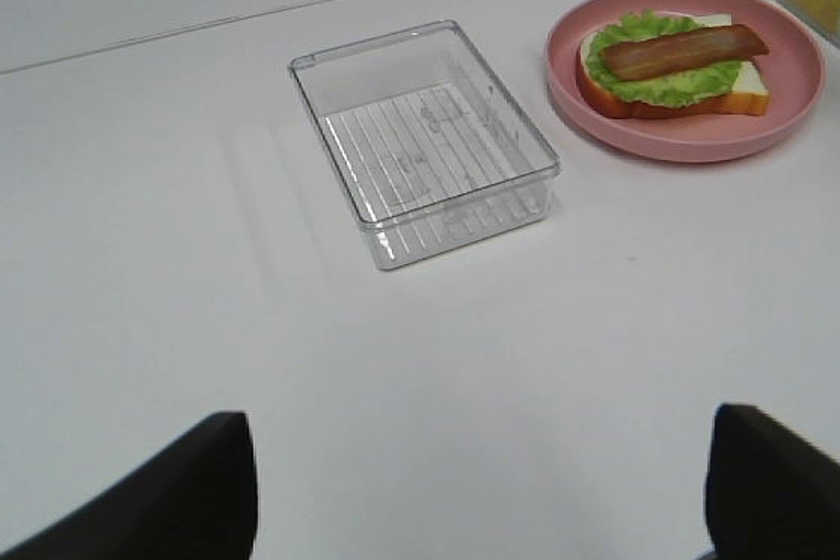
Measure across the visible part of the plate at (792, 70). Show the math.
Real span ≈ 20.3 cm
Edges: (548, 73), (824, 73)
Span in the image = 824 - 548 = 276 px
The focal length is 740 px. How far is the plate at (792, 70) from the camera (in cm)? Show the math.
Depth = focal length × real span / span in the image = 740 × 20.3 / 276 = 54.4 cm
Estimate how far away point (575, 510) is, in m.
0.368
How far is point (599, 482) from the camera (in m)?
0.378
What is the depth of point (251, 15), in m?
0.683
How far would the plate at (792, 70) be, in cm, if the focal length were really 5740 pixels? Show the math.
Depth = focal length × real span / span in the image = 5740 × 20.3 / 276 = 422.2 cm
